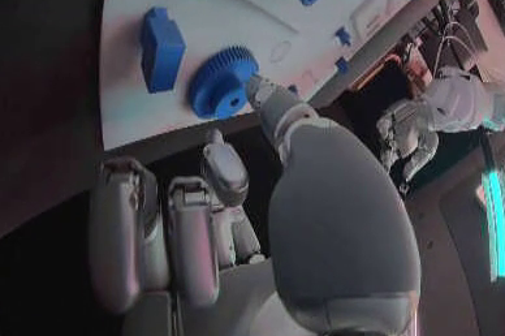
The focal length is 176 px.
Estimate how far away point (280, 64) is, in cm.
18.2
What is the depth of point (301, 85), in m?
0.284
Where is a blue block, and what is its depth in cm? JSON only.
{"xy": [160, 48], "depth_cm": 5.4}
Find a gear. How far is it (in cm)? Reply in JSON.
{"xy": [224, 82], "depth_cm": 11.9}
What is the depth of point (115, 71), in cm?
6.7
